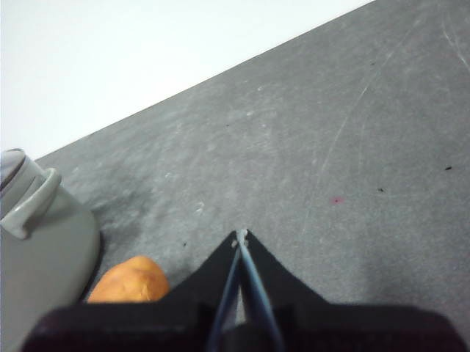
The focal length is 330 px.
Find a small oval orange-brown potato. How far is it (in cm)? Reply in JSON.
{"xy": [131, 282], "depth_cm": 22.6}
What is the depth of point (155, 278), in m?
0.236
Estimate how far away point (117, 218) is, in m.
0.451
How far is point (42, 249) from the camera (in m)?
0.303
